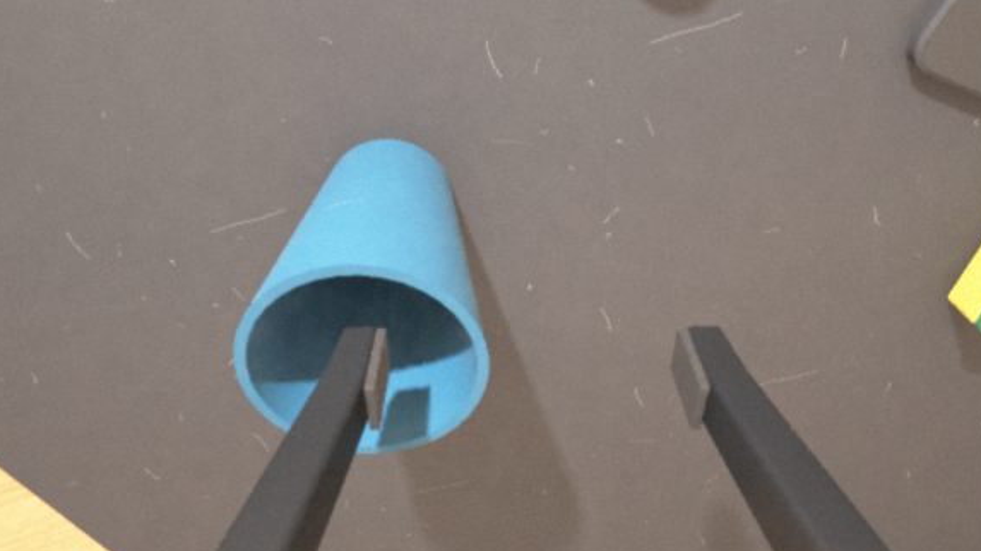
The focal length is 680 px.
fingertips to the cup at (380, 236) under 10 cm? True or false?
True.
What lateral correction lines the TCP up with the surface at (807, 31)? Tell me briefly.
Roughly 10 cm to the right.
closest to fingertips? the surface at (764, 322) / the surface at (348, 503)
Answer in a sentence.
The surface at (764, 322) is the nearer one.
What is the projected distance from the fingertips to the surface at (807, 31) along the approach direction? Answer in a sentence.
I'd say 10 cm.
